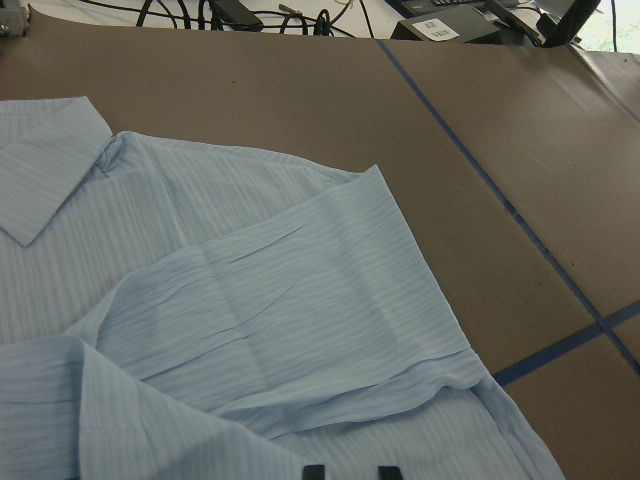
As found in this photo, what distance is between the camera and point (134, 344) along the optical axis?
25.1cm

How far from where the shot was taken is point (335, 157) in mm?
407

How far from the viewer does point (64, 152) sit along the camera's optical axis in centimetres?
30.4

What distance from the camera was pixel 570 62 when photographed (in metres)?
0.744

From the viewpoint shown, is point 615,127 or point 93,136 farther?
point 615,127

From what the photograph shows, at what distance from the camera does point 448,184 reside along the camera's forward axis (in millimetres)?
437

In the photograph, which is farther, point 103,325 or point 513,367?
point 513,367

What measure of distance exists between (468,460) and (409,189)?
0.225 metres

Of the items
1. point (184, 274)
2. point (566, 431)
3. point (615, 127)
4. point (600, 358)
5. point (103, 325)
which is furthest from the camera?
point (615, 127)

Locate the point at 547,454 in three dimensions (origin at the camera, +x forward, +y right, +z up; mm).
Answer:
(292, 143, -133)

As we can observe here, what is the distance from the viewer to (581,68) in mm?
746

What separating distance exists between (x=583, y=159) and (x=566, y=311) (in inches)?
10.23

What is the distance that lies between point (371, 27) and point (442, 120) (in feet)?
1.327

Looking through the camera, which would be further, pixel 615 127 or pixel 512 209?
pixel 615 127

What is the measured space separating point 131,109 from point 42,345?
0.201 m

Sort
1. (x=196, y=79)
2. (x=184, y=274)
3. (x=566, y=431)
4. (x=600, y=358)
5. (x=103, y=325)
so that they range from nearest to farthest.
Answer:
1. (x=103, y=325)
2. (x=184, y=274)
3. (x=566, y=431)
4. (x=600, y=358)
5. (x=196, y=79)

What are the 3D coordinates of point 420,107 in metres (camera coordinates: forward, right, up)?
(0.504, 0.108, 0.147)

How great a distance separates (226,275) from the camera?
29.6cm

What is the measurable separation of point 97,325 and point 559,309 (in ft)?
1.124

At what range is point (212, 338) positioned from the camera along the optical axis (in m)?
0.267

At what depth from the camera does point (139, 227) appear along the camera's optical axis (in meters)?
0.298

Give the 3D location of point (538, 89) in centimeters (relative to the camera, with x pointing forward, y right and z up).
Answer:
(63.7, 29.9, 21.0)

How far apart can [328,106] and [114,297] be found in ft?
0.906
